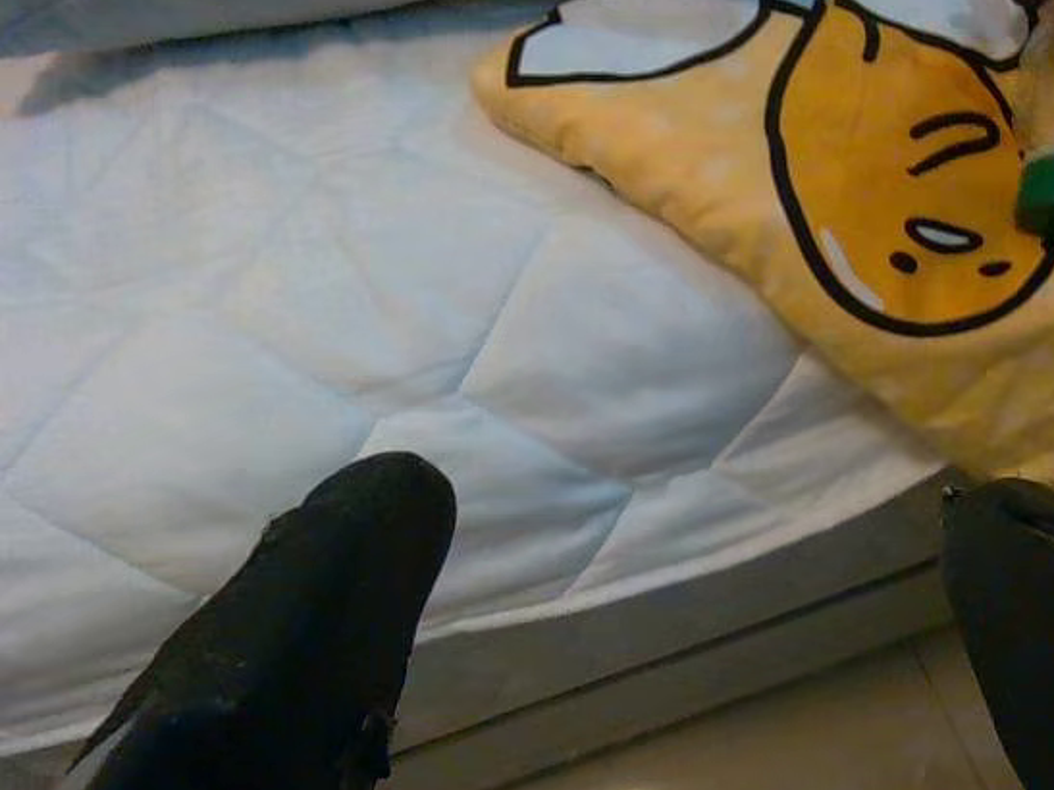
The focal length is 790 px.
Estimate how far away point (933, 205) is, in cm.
30.2
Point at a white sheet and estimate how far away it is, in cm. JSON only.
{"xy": [284, 264], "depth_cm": 34.3}
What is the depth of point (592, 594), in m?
0.37
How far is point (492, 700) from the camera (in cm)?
49.5
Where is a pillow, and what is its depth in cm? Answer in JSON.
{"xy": [49, 12], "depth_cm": 37.3}
